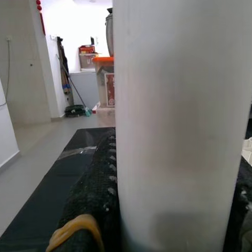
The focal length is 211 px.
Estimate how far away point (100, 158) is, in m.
0.069
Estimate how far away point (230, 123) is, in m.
0.058
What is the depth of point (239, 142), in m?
0.061
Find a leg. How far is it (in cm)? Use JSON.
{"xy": [183, 104], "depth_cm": 5.5}
